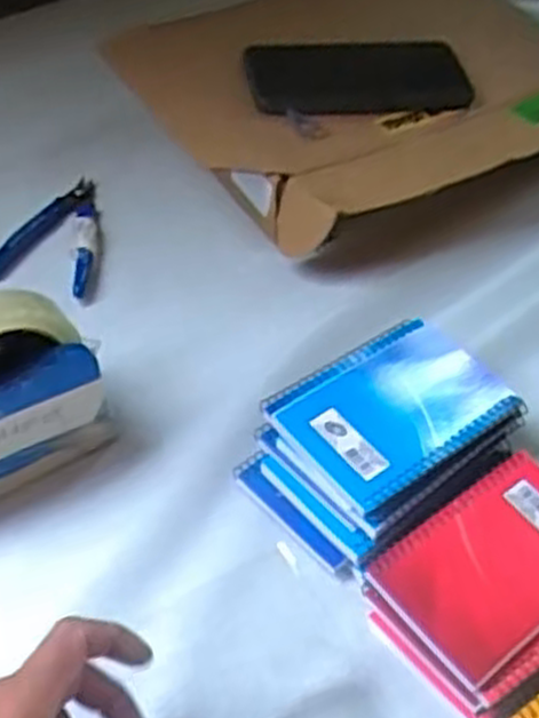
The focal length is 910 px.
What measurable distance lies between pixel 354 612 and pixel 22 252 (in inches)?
13.47

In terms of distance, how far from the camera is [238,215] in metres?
0.674

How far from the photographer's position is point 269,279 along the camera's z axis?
0.644 m

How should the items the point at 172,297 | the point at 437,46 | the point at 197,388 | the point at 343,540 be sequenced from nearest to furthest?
1. the point at 343,540
2. the point at 197,388
3. the point at 172,297
4. the point at 437,46

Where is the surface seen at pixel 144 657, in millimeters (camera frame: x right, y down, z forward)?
(-56, 134, 410)

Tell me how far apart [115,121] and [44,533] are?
0.358 m

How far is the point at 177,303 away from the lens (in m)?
0.624

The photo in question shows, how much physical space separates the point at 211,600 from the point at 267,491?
0.072 meters

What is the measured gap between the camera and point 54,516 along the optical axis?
520 millimetres

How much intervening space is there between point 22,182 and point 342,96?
0.255 meters

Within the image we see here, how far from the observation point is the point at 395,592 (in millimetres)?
486

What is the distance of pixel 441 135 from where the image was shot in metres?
0.688

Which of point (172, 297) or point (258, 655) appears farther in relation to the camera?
point (172, 297)

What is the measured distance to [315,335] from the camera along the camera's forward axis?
2.020 ft

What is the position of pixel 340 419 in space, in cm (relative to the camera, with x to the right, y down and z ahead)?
(4.1, 3.5, 52.8)

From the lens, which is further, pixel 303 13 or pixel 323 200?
pixel 303 13

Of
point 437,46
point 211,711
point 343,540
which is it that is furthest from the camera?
point 437,46

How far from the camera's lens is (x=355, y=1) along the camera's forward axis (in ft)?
2.570

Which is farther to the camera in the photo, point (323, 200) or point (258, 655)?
point (323, 200)

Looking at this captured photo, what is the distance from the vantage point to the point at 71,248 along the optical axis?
64.4 centimetres

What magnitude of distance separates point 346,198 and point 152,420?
197mm

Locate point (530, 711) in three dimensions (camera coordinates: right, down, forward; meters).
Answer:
(0.131, 0.177, 0.454)

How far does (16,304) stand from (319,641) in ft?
0.775
